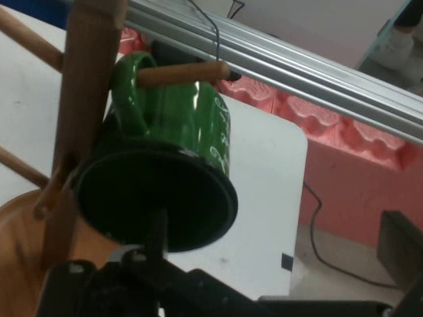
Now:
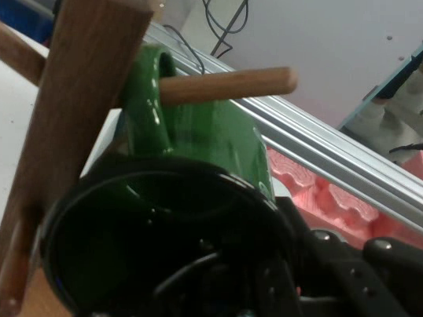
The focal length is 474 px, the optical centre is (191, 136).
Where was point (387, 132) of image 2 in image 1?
[419, 61]
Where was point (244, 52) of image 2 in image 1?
[257, 6]
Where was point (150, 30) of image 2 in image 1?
[164, 3]
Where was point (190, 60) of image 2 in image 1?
[205, 24]
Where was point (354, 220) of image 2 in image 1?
[381, 150]
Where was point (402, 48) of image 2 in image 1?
out of view
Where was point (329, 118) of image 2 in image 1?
[347, 57]
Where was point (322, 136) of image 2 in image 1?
[338, 77]
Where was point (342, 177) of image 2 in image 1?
[361, 112]
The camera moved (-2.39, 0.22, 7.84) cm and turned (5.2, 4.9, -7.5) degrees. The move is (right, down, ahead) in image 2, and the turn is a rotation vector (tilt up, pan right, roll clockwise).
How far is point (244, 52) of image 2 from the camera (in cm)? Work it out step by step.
Same point in image 1: (257, 6)
Lens distortion: small
With the camera's turn undone = (257, 6) rotated by (-5.2, -4.9, 7.5) degrees = (228, 59)
Disparity in x = 228 - 244 = -16 px
Pixels from centre = 228 - 191 = 37 px
Depth = (focal length × move right - pixels from centre × move ahead) / disparity = (474 × (-2.39) - 37 × 7.84) / (-16) = (-1132.86 - 290.08) / (-16) = -1422.94 / (-16) = 88.9 cm
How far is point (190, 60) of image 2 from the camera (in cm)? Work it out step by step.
Same point in image 1: (205, 24)
Lens distortion: small
With the camera's turn undone = (205, 24) rotated by (-5.2, -4.9, 7.5) degrees = (176, 69)
Disparity in x = 176 - 190 = -14 px
Pixels from centre = 176 - 191 = -15 px
Depth = (focal length × move right - pixels from centre × move ahead) / disparity = (474 × (-2.39) - (-15) × 7.84) / (-14) = (-1132.86 - (-117.6)) / (-14) = -1015.26 / (-14) = 72.5 cm
